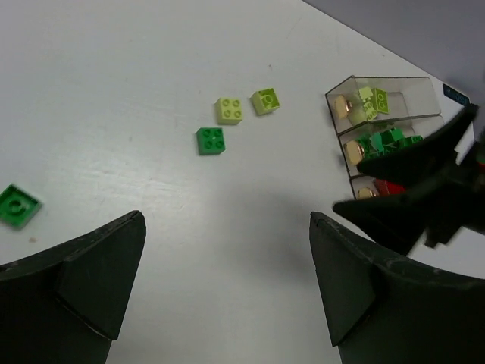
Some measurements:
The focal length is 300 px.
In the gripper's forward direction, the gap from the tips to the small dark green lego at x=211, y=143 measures 20.7 cm.
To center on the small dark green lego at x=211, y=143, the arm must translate left.
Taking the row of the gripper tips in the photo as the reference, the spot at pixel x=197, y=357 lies below it.
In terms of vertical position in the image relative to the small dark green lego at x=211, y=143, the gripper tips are further down.
